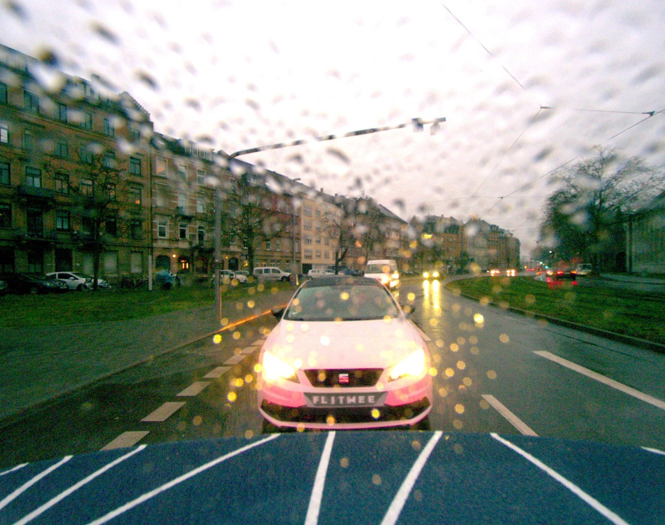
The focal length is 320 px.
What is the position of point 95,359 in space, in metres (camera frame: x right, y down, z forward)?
(-4.56, 1.87, 6.02)

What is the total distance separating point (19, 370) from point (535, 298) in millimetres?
18043

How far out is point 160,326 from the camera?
9.39 m

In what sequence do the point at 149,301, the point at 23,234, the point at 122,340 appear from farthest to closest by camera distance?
the point at 23,234 → the point at 149,301 → the point at 122,340

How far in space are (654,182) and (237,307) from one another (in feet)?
170

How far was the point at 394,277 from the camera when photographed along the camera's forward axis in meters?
25.1

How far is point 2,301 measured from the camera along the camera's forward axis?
15.4 m

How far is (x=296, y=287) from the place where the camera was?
92.3ft

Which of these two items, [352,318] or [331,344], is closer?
[331,344]

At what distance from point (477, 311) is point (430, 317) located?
2.29 m

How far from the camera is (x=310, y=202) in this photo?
200 ft

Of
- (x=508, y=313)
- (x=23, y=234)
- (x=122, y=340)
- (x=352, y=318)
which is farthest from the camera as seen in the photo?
(x=23, y=234)

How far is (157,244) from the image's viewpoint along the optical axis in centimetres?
3687

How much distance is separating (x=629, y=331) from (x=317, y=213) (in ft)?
188

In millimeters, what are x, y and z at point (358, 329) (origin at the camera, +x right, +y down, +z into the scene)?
(314, 812, 3779)

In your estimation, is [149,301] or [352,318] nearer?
[352,318]

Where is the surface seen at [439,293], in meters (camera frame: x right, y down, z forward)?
(6.92, 2.01, 20.25)

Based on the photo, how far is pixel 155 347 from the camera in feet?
23.6

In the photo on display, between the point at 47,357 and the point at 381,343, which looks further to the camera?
the point at 47,357

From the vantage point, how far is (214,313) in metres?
11.9

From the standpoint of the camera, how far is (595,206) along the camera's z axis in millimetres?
42998

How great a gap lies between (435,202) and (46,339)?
67.7 feet

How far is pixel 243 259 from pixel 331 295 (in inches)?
1755
